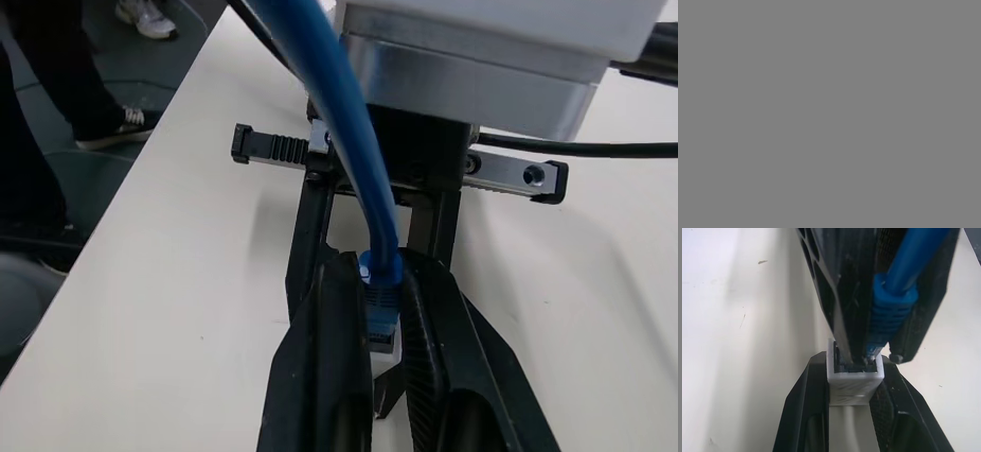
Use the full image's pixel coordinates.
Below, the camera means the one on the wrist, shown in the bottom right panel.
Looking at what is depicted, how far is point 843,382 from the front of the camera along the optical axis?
0.068 m

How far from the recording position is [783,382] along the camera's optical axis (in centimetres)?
10.2

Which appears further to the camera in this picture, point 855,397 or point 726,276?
point 726,276

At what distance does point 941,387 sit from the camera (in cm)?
10.2

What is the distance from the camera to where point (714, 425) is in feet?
0.300

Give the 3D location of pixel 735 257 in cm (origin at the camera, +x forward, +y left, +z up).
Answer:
(14.1, 7.4, 6.4)

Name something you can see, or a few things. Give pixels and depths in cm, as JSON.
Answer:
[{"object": "white coupler", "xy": [854, 385], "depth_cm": 7.0}]

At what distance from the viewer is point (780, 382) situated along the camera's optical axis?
10.2 centimetres

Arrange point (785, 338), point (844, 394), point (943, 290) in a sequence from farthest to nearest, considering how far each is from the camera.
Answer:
1. point (785, 338)
2. point (844, 394)
3. point (943, 290)

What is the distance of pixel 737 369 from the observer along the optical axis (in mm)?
104

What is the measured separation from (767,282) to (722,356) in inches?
2.39

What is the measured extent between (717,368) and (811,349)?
0.054 m

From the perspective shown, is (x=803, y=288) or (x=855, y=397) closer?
(x=855, y=397)

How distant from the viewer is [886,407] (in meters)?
0.063

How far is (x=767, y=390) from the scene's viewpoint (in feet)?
0.328

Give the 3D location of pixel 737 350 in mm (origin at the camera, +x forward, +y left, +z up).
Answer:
(108, 56, -6)

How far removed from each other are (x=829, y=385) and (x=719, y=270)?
126 mm

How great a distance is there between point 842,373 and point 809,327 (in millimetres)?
58
